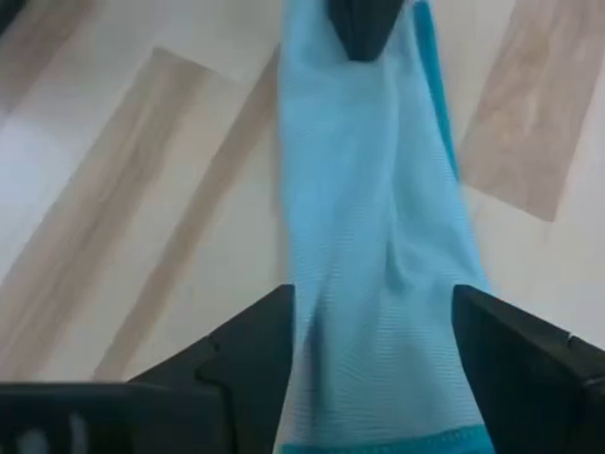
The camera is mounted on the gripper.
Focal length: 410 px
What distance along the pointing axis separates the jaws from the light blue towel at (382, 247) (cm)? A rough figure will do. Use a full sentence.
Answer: The remaining forward travel before the fingers are even with the light blue towel is 4cm.
